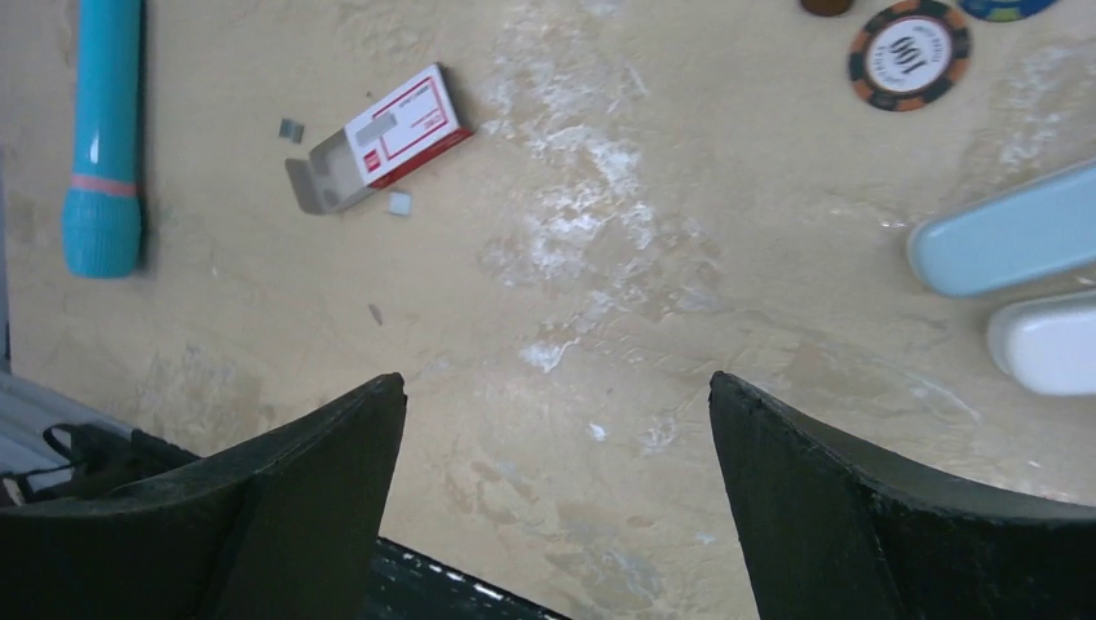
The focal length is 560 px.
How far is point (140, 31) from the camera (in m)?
0.39
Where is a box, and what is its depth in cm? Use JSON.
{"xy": [409, 128], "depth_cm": 29.0}
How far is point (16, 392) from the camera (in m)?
0.52
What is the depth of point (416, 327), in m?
0.32
